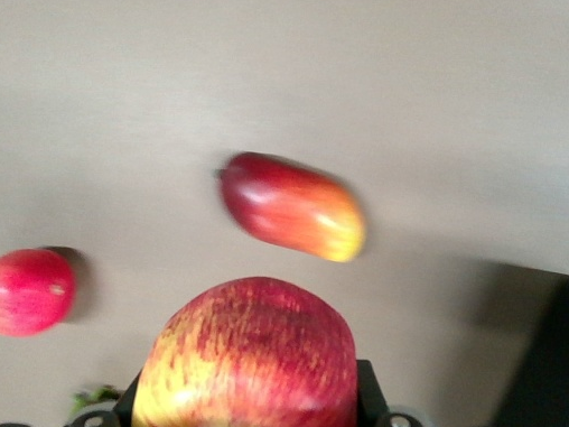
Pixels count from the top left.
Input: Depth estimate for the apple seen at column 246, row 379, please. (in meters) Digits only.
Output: 0.107
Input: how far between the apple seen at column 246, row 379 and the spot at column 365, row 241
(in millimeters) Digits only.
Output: 272
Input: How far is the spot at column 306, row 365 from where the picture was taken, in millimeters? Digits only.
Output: 112
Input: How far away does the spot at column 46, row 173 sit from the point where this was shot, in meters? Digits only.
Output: 0.394
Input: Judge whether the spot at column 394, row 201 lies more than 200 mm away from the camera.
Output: yes
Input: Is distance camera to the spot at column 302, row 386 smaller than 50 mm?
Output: no
